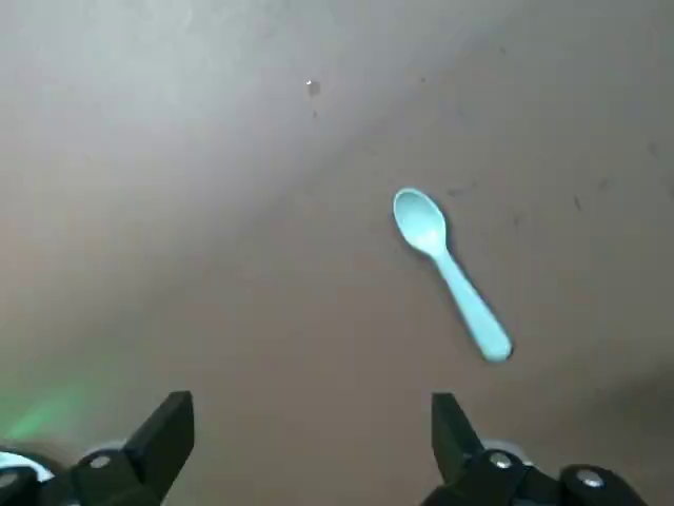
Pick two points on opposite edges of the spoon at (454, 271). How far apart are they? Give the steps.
True size ≈ 15.6 cm
Edge pixels: (400, 191), (510, 354)
Apparent size = √((510 − 400)² + (354 − 191)²) = 197 px
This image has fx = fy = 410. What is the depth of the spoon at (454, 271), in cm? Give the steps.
Distance from the camera = focal length × true size / apparent size = 410 × 15.6 / 197 = 32.5 cm
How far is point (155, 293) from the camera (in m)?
0.382
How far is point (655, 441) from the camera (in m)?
0.315
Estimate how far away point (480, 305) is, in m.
0.318
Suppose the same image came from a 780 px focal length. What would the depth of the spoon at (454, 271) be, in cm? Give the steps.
Distance from the camera = focal length × true size / apparent size = 780 × 15.6 / 197 = 61.8 cm
